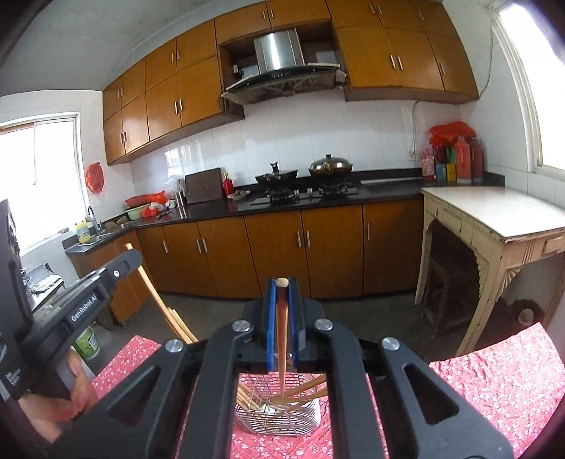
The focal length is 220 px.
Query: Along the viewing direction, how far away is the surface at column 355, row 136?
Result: 156.7 cm.
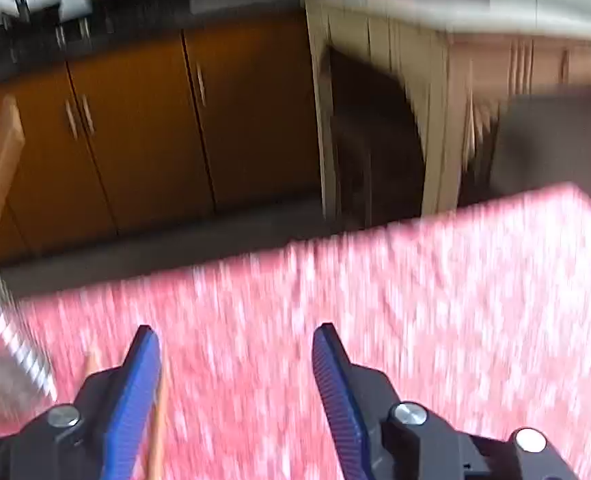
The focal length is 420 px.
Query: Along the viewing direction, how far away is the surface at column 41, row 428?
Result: 6.3 cm.
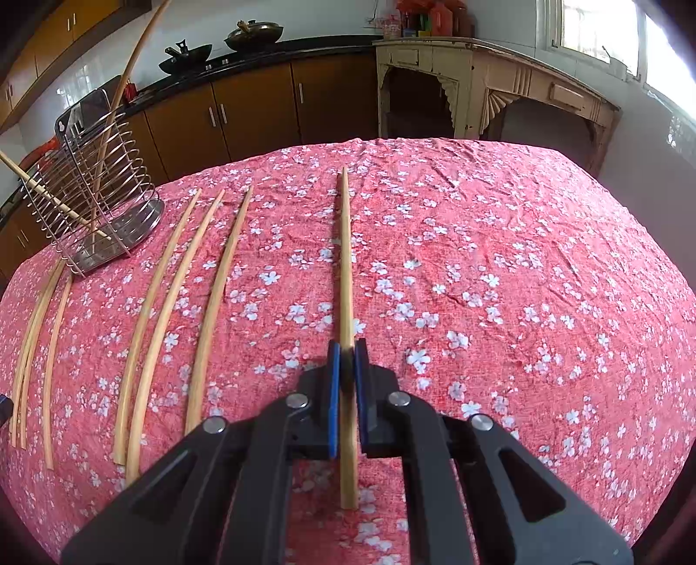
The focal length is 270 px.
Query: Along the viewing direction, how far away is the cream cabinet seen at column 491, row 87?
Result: 43.4 cm.
